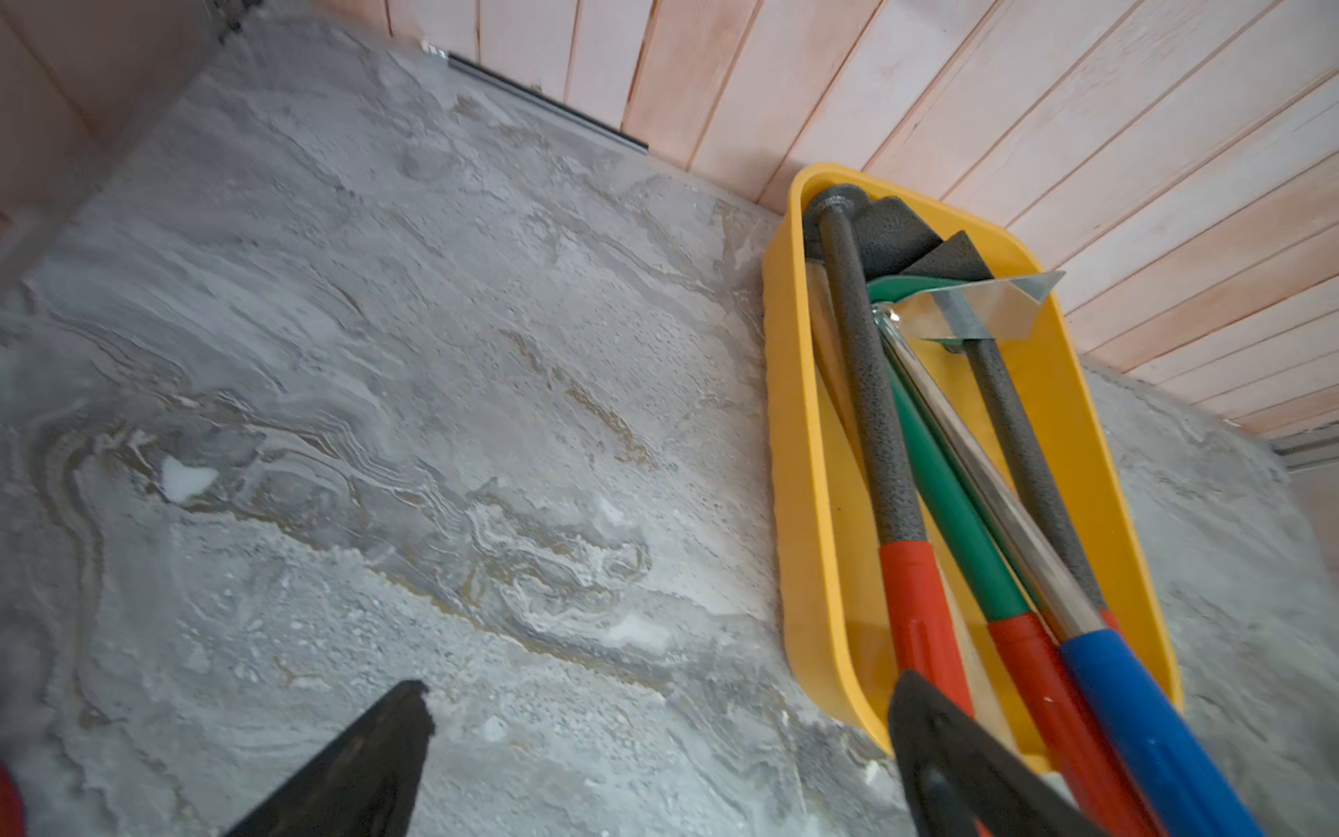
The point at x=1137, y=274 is 73 mm above the countertop.
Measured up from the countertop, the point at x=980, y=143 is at 98 mm.
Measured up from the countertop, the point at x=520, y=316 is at 0 mm.
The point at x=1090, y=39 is 172 mm above the countertop.
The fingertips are 164 mm off the countertop.
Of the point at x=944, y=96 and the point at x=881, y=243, the point at x=881, y=243 is lower.
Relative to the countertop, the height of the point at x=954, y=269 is 68 mm.
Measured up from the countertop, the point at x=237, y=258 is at 0 mm.
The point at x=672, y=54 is 56 mm above the countertop.
